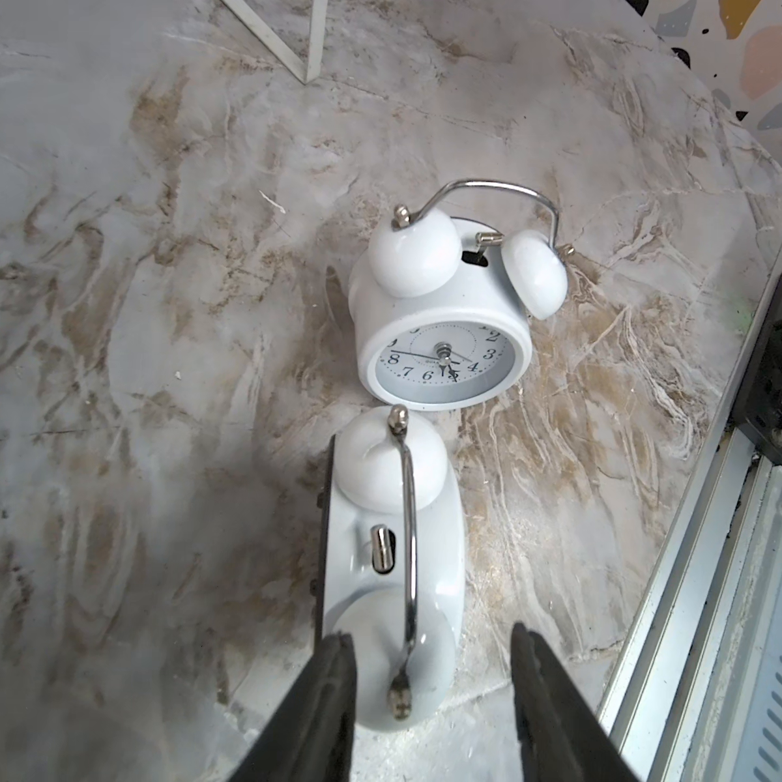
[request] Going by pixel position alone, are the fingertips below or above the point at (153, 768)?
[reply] Above.
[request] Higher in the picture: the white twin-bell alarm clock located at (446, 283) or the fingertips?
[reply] The white twin-bell alarm clock located at (446, 283).
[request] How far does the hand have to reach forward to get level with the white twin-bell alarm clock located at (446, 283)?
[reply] ~11cm.
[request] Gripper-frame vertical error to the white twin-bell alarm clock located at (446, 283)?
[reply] Up by 5cm.
